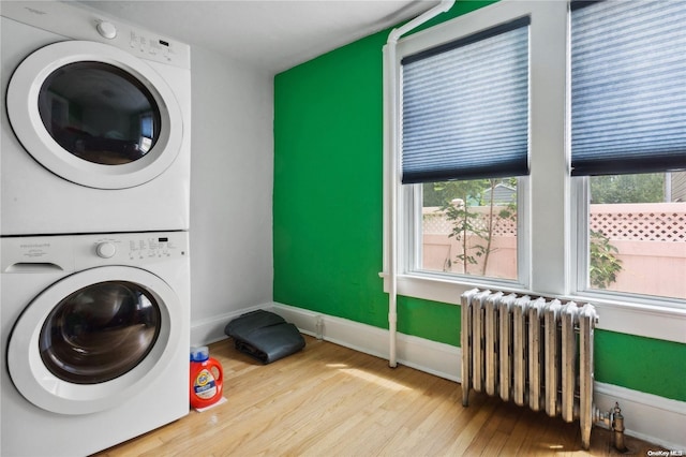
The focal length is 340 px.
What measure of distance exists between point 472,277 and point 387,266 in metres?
0.53

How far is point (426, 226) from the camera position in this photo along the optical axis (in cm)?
226

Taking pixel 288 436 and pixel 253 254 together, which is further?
pixel 253 254

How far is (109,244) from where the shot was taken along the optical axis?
1.35 metres

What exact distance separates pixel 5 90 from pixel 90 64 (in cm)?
29

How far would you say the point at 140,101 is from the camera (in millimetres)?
1477

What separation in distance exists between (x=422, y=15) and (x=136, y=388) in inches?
92.3

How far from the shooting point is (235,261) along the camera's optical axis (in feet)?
9.18

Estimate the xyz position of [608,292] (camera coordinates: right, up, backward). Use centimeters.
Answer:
(127, -31, -164)

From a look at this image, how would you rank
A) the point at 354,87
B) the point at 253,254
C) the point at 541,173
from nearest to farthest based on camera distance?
the point at 541,173, the point at 354,87, the point at 253,254

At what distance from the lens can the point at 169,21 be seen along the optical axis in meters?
2.21

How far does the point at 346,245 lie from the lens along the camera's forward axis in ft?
8.32

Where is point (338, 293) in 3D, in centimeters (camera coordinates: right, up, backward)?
(-4, -49, -259)

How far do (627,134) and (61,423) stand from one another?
2.58 m

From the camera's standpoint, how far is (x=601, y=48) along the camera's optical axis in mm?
1564

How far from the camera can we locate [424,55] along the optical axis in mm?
2119

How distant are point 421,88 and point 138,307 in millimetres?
1958

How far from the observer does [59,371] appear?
4.22 feet

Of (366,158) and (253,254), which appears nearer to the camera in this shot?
(366,158)

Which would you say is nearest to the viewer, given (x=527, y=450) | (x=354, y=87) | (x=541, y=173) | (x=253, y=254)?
(x=527, y=450)

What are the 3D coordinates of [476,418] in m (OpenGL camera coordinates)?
(0.64, -0.91, -1.63)

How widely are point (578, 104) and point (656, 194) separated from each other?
534 millimetres
